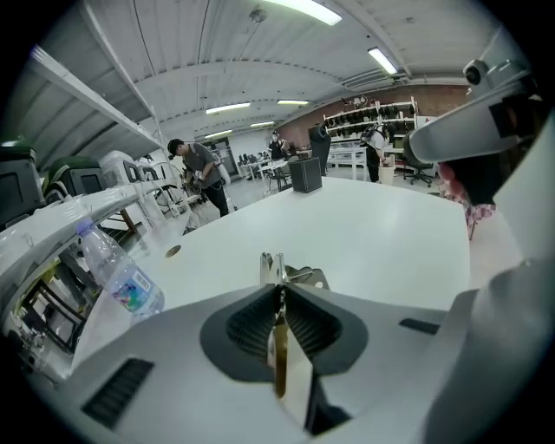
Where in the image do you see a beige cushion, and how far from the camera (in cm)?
not in view
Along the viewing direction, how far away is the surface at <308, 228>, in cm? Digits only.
29.3
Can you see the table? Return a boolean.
true
